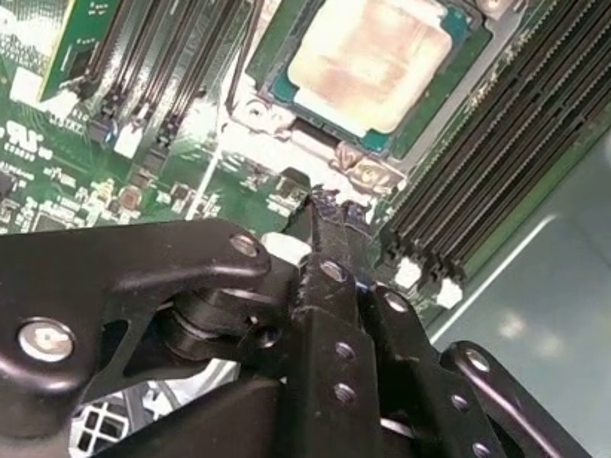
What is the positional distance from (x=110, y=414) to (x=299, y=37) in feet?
0.62

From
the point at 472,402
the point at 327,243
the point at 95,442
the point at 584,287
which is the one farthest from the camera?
the point at 95,442

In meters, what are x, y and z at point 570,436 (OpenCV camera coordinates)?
(0.049, 0.038, 0.108)

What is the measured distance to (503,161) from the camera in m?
0.22

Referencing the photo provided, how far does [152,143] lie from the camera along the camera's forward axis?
0.657 ft

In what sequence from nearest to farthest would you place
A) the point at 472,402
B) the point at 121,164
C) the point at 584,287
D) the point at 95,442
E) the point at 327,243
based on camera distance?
the point at 472,402
the point at 327,243
the point at 584,287
the point at 121,164
the point at 95,442

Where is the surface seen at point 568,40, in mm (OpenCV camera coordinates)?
(86, -61, 199)

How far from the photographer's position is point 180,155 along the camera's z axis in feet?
0.72

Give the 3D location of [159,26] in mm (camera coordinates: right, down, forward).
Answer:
(-47, -65, 193)

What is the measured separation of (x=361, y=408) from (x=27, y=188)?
18.9 centimetres

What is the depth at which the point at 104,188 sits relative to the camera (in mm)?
225

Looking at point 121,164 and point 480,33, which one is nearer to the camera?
point 480,33

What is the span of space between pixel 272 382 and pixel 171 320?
0.03 meters

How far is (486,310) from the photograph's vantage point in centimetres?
23.7

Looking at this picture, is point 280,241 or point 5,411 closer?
point 5,411

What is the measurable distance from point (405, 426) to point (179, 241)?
0.163ft

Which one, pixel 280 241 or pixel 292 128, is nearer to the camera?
pixel 280 241

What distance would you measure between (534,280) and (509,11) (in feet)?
0.31

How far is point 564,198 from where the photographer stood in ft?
0.74

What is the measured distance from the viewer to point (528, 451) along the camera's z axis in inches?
4.05

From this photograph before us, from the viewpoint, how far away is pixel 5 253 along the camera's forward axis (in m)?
0.08

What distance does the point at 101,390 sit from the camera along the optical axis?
9.2 cm

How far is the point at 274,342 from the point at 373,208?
131 mm
